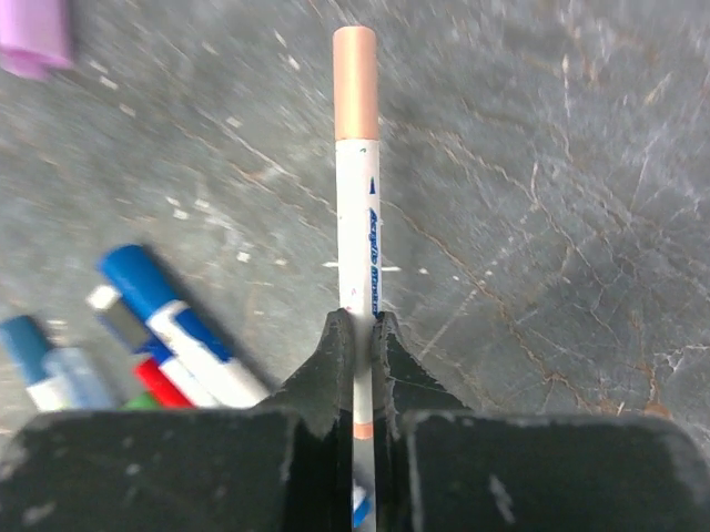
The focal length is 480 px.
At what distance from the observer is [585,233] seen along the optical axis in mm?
174

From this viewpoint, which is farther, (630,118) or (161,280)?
(161,280)

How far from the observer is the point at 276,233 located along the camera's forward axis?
192mm

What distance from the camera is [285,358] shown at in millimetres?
195

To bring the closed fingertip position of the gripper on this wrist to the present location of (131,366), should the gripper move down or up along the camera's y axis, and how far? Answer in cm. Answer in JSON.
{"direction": "down", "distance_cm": 2.5}

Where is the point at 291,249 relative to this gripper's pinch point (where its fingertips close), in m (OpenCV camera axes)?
(-0.029, -0.024, 0.042)

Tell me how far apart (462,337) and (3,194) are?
20.1 cm

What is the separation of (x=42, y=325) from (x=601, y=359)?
23.1 cm

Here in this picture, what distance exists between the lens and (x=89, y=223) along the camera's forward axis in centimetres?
20.3

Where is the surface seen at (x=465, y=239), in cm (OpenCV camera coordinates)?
(4.2, -1.0, 18.1)

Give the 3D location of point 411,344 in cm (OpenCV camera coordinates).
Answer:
(2.2, 3.1, 18.7)

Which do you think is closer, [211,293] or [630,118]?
[630,118]

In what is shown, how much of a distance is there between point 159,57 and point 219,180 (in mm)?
54

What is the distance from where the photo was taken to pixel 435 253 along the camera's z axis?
0.601 feet

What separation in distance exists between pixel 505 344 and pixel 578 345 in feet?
0.089

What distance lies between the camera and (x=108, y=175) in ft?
0.657

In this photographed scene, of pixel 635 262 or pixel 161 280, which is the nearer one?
pixel 635 262

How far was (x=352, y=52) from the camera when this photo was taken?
0.138 metres

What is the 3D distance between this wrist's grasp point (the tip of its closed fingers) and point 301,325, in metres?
0.051

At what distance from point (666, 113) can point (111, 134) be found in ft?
0.699

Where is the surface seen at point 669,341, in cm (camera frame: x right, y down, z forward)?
(11.7, 2.8, 17.3)

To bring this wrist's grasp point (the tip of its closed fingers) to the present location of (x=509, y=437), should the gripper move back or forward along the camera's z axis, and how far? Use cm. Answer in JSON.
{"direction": "back", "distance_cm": 11.7}

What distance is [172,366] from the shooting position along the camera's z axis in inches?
7.61

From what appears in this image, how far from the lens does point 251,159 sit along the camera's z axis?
0.191 metres

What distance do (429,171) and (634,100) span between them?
7.7cm
